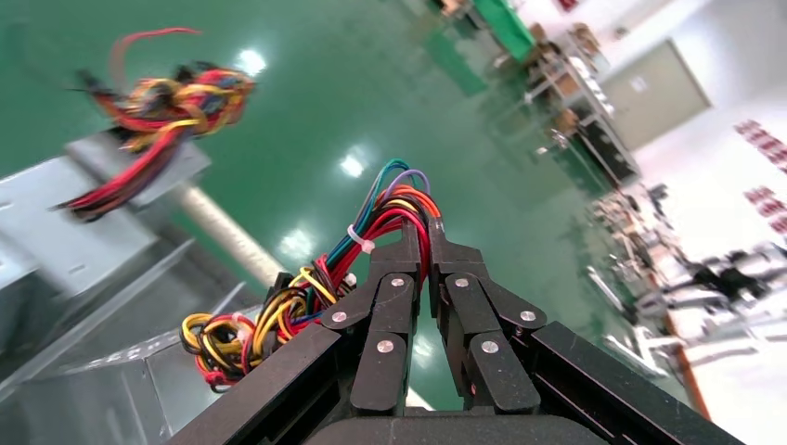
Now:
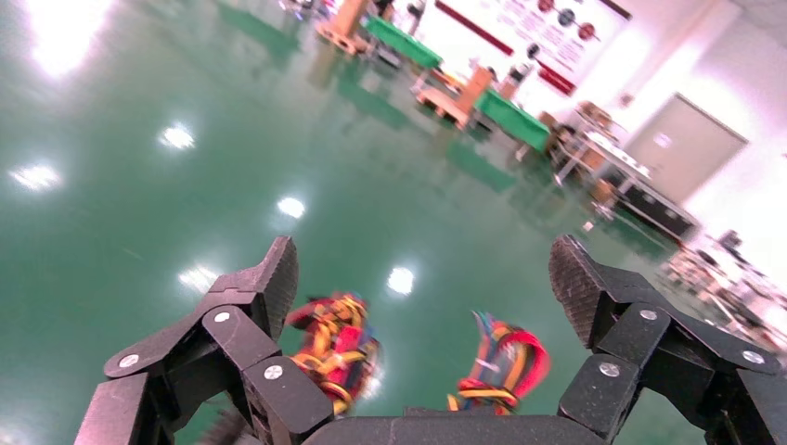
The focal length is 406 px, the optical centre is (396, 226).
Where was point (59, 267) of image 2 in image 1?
out of view
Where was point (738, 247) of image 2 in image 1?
[662, 199]
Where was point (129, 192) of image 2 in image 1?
out of view
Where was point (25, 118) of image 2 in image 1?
out of view
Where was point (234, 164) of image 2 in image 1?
out of view
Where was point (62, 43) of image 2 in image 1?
out of view
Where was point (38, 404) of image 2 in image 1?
out of view
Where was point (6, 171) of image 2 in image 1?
out of view
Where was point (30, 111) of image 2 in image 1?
out of view
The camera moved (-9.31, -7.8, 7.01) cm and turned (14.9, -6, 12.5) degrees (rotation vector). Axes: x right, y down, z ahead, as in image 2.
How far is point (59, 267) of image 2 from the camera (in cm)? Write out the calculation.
Match in image 1: out of view, so can't triangulate
Depth by eye ~ 131.8 cm
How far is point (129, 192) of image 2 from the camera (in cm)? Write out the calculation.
Match in image 1: out of view, so can't triangulate
Depth by eye ~ 171.0 cm
